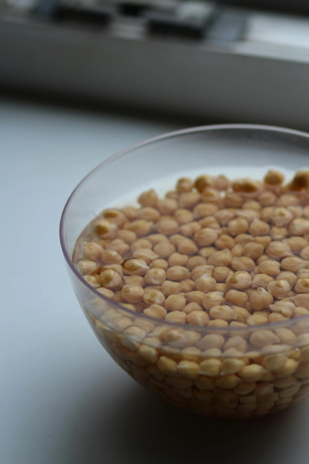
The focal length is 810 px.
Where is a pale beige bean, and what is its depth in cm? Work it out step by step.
Location: (263, 338)
Edges: (250, 339), (278, 337)
Size in pixels = √((278 - 250)² + (339 - 337)²) = 28 px
Actual size ≈ 1.3 cm
Depth = focal length × actual size / size in pixels = 810 × 1.3 / 28 = 37.6 cm
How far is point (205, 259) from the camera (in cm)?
44.8
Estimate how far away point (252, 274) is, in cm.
43.5
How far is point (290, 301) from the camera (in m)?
0.41
